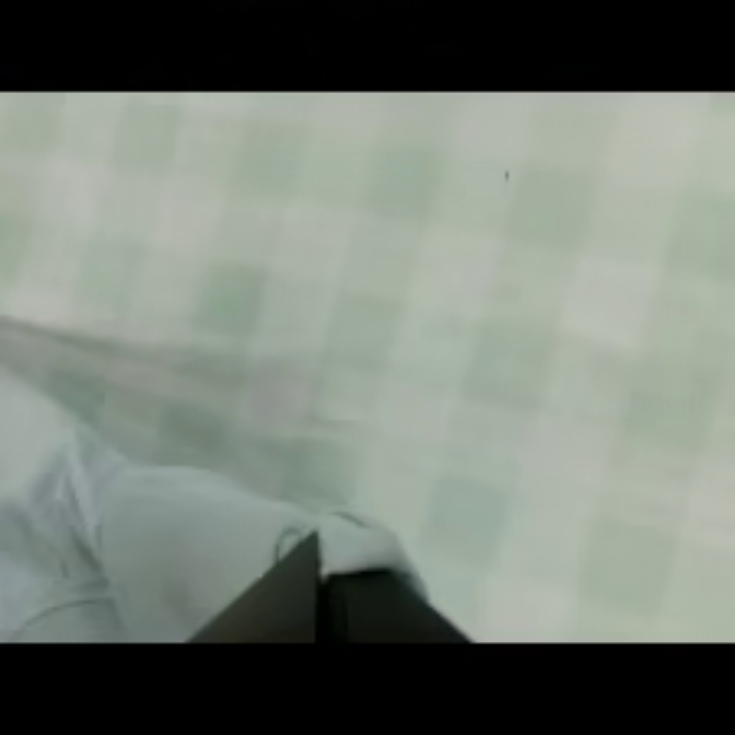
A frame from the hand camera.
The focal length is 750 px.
Query: Depth reading at the point at (506, 139)?
Result: approximately 39.1 cm
Query: Check which of the point at (172, 198) and the point at (572, 592) is farther from the camera.
Result: the point at (172, 198)
Query: Let me know the depth of the point at (382, 241).
Result: approximately 40.5 cm
Query: From the camera, how far is the point at (293, 123)?
Result: approximately 42.6 cm
Query: Depth reading at the point at (34, 267)?
Result: approximately 45.8 cm
